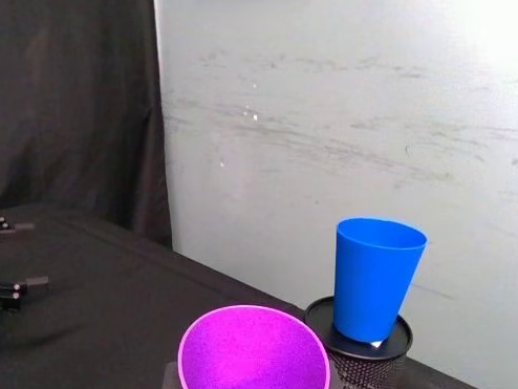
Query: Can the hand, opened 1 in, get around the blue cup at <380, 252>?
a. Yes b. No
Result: b. No
